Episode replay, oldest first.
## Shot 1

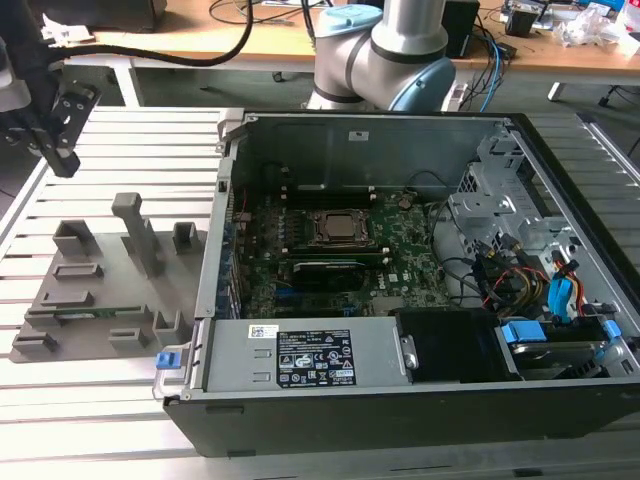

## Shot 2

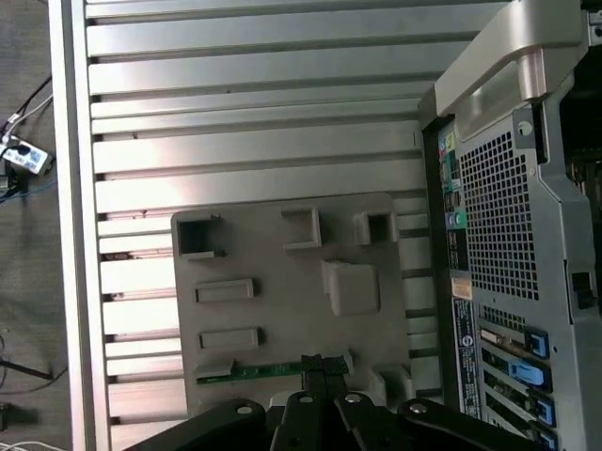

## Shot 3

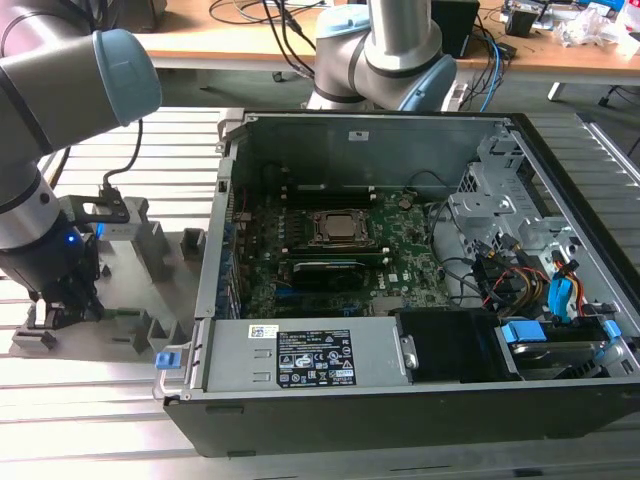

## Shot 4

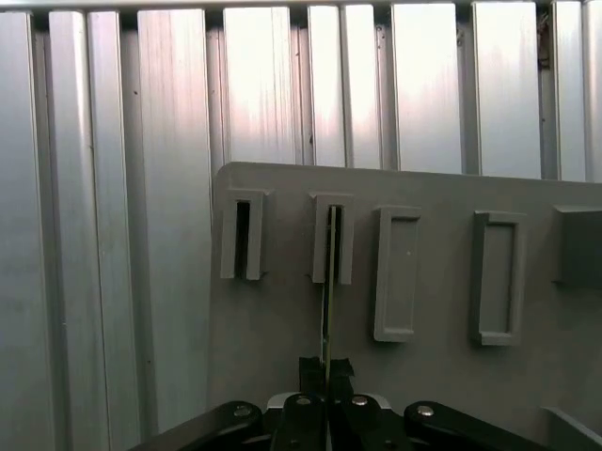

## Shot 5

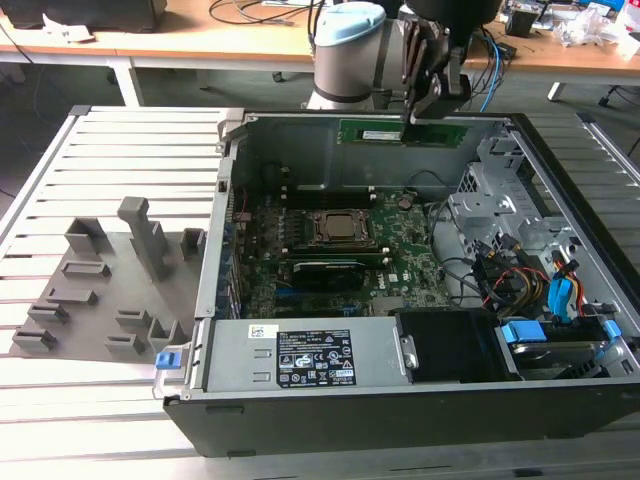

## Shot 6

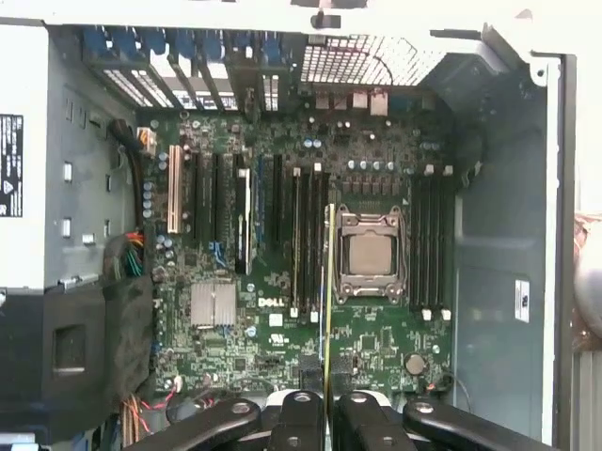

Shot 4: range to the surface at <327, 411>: 12.2cm
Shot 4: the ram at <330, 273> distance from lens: 14.6cm
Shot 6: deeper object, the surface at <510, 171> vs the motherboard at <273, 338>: the motherboard at <273, 338>
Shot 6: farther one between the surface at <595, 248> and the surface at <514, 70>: the surface at <595, 248>
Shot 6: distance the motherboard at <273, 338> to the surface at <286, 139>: 20.6cm
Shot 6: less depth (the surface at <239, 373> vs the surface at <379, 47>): the surface at <379, 47>
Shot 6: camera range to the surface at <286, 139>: 38.5cm
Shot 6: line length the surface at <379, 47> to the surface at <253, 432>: 27.1cm
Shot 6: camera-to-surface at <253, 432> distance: 10.3cm
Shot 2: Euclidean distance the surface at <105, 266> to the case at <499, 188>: 35.1cm
